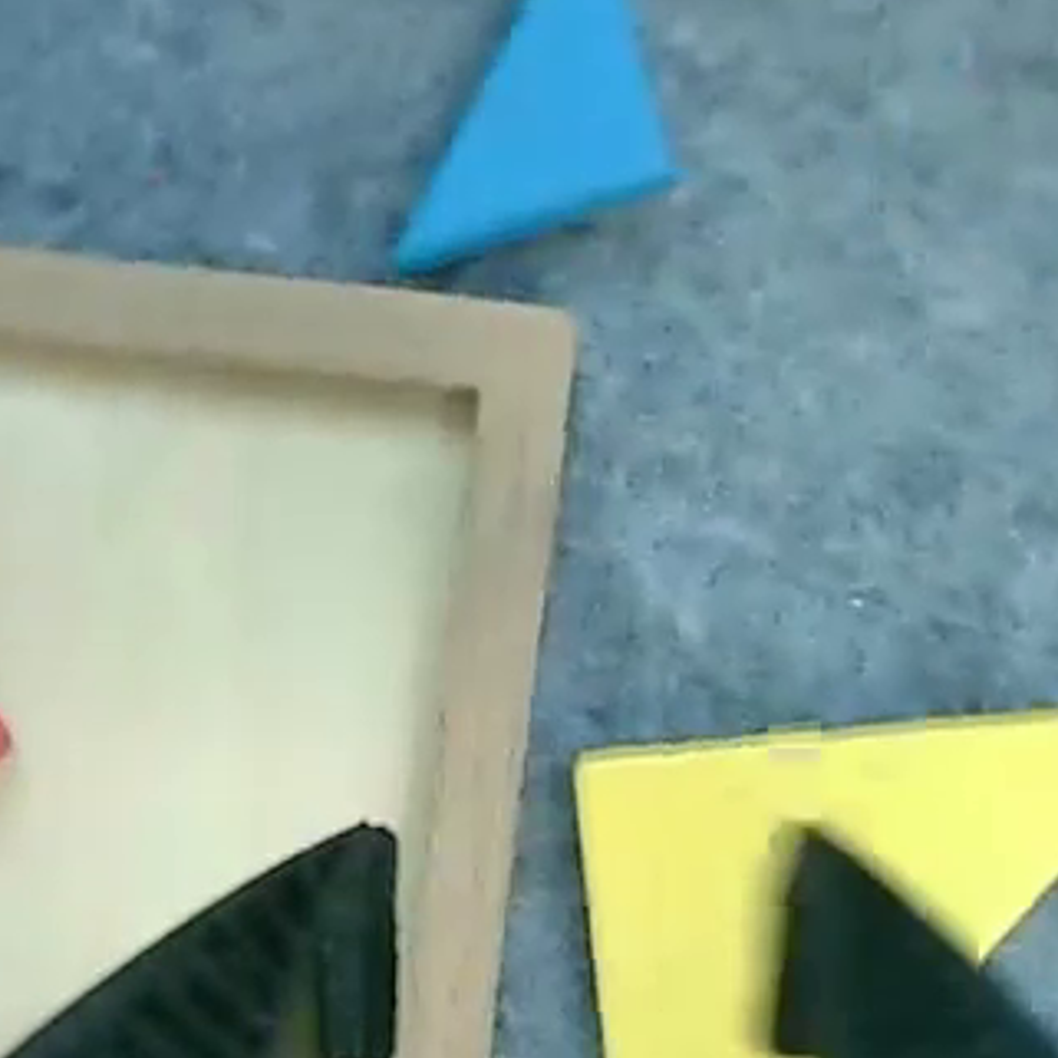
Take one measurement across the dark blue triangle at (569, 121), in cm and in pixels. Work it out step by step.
True span ≈ 2.4 cm
Opposite edges: (484, 77), (674, 176)
Span in pixels = √((674 − 484)² + (176 − 77)²) = 214 px
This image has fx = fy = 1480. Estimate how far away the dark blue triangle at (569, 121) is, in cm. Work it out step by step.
Distance from the camera = focal length × true span ÷ span in pixels = 1480 × 2.4 ÷ 214 = 16.6 cm
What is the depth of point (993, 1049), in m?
0.101
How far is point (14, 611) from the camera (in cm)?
18.3
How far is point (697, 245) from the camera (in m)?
0.175
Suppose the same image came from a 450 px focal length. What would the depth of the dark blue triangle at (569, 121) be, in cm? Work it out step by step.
Distance from the camera = focal length × true span ÷ span in pixels = 450 × 2.4 ÷ 214 = 5.0 cm
